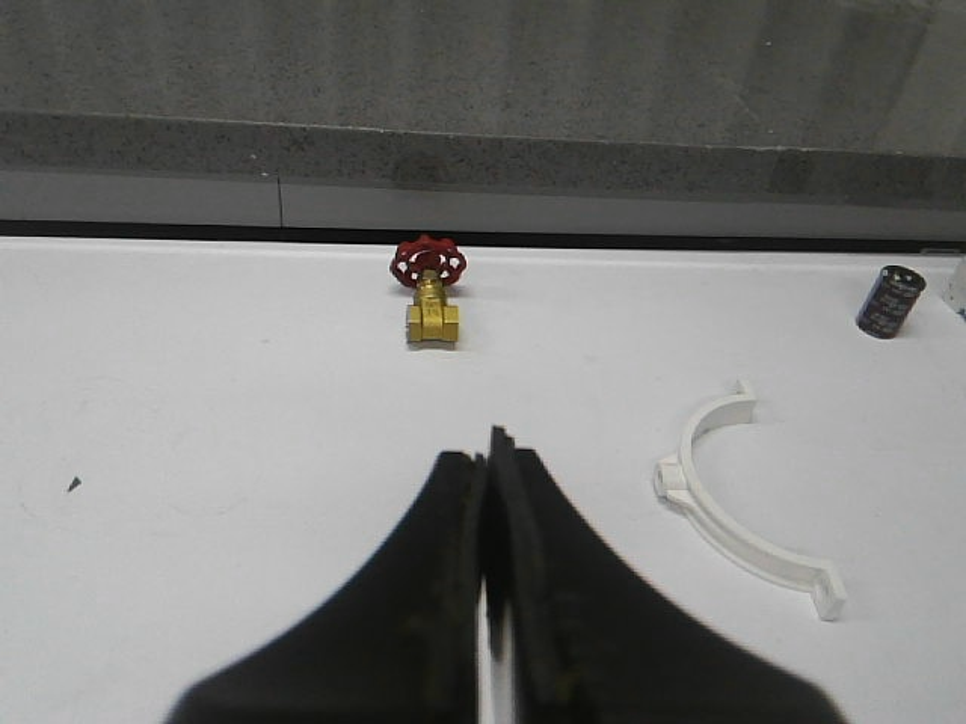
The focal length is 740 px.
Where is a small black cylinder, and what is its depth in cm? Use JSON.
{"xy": [897, 290], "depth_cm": 52.0}
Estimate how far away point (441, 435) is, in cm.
43.1
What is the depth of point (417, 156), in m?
0.528
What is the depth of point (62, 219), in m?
0.548
